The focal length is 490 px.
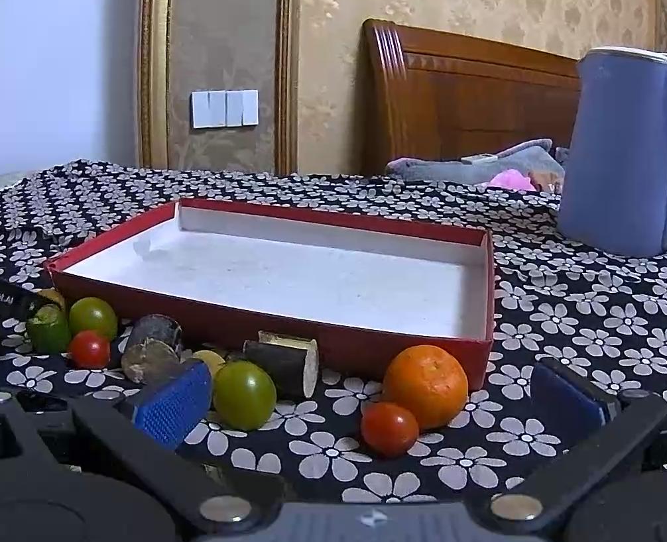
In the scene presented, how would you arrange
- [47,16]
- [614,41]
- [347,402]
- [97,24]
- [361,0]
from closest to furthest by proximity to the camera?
[347,402]
[47,16]
[97,24]
[361,0]
[614,41]

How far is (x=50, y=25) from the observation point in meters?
0.932

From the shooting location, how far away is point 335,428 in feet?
0.780

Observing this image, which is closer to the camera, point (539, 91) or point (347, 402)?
point (347, 402)

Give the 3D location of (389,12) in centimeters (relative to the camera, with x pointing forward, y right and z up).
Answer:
(132.5, 15.7, 76.8)

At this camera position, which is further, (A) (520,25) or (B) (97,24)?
(A) (520,25)

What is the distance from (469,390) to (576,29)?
6.798 ft

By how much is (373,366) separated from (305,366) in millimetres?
43

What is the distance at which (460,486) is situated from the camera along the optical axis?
18.8cm

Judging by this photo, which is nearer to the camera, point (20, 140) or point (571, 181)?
point (571, 181)

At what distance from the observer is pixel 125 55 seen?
1063mm

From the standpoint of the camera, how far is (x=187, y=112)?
3.636 ft

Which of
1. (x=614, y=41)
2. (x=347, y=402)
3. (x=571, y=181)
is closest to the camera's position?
(x=347, y=402)

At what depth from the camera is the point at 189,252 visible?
44.9cm

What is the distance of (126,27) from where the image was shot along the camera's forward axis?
103.8 cm

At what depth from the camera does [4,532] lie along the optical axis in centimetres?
4.6

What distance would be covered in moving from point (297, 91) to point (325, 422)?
1.176m

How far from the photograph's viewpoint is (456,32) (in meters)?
1.467

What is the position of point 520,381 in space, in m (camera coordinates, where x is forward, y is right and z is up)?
(0.272, 0.109, -0.066)

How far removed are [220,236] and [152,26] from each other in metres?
0.782

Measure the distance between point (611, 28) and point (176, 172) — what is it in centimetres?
212.7

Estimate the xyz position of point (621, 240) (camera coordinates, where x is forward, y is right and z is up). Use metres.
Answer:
(0.474, 0.312, 0.031)

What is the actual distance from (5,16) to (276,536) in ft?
4.139
